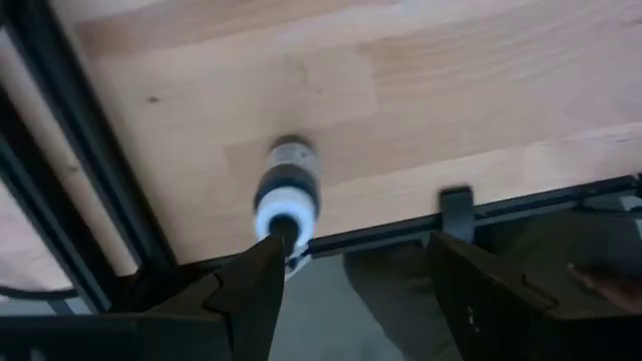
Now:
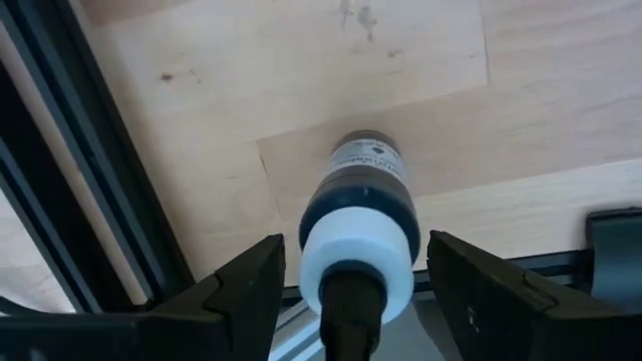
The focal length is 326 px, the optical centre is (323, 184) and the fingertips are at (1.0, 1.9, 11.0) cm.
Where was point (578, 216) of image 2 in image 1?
[434, 192]
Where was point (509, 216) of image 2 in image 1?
[392, 194]
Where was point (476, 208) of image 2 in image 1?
[370, 190]
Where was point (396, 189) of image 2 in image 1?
[316, 182]
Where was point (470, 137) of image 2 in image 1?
[367, 144]
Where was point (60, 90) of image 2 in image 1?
[69, 107]
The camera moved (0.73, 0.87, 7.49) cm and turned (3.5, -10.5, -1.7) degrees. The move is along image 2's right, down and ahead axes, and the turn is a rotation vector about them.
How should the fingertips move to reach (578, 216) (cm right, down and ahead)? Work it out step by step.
Match in image 1: (434, 192)
Lens distortion: small
Corrected for the turn = (434, 192) rotated by (-3.5, 10.5, 1.7) degrees = (506, 218)
Disparity in x = 506 - 578 = -72 px
Pixels from centre = 506 - 323 = 183 px
Depth = (focal length * move right - pixels from centre * move ahead) / disparity = (326 * 0.73 - 183 * 7.49) / (-72) = (237.98 - 1370.67) / (-72) = -1132.69 / (-72) = 15.7 cm
Right of the camera = (x - centre x) * depth / focal length = (578 - 323) * 15.7 / 326 = 12.3 cm
Down from the camera = (y - centre y) * depth / focal length = (216 - 184) * 15.7 / 326 = 1.5 cm
Offset = (right, down, depth) - fingertips = (12.3, 1.5, 15.7) - (1.0, 1.9, 11.0) = (11.3, -0.4, 4.7) cm
Between the fingers? no
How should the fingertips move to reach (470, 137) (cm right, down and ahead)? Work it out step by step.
Match in image 1: (367, 144)
Lens distortion: small
Corrected for the turn = (367, 144) rotated by (-3.5, 10.5, 1.7) degrees = (431, 165)
Disparity in x = 431 - 470 = -39 px
Pixels from centre = 431 - 323 = 108 px
Depth = (focal length * move right - pixels from centre * move ahead) / disparity = (326 * 0.73 - 108 * 7.49) / (-39) = (237.98 - 808.92) / (-39) = -570.94 / (-39) = 14.6 cm
Right of the camera = (x - centre x) * depth / focal length = (470 - 323) * 14.6 / 326 = 6.6 cm
Down from the camera = (y - centre y) * depth / focal length = (137 - 184) * 14.6 / 326 = -2.1 cm
Offset = (right, down, depth) - fingertips = (6.6, -2.1, 14.6) - (1.0, 1.9, 11.0) = (5.6, -4.0, 3.6) cm
Between the fingers? no
